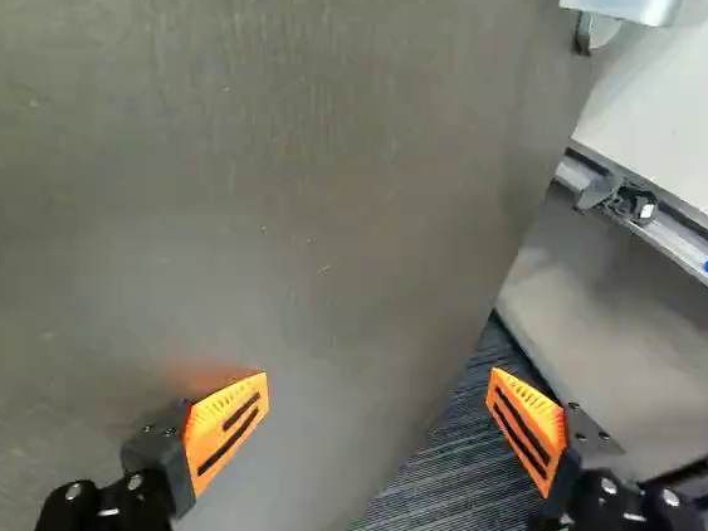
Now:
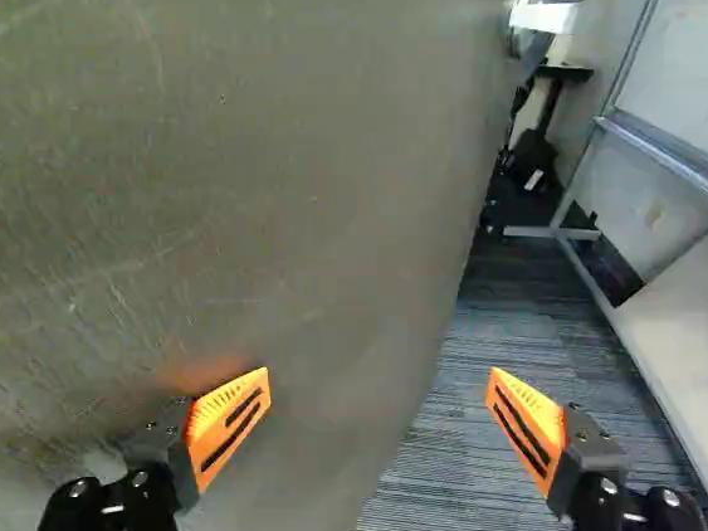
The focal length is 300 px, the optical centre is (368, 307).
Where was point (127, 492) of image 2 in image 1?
on the gripper
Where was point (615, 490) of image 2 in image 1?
on the gripper
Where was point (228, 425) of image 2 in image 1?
on the gripper
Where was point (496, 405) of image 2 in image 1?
on the gripper
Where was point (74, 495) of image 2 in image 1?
on the gripper
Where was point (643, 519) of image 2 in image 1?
on the gripper
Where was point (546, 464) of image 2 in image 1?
on the gripper
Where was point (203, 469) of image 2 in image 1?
on the gripper
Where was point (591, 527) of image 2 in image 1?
on the gripper
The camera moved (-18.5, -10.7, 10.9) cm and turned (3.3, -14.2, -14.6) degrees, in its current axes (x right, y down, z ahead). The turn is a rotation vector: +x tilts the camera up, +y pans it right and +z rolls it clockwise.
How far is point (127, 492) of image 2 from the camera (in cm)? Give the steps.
In image 1: it moves with the camera, so can't triangulate
Estimated depth: about 9.8 cm
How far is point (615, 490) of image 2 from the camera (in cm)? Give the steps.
In image 1: it moves with the camera, so can't triangulate
Estimated depth: about 10.1 cm
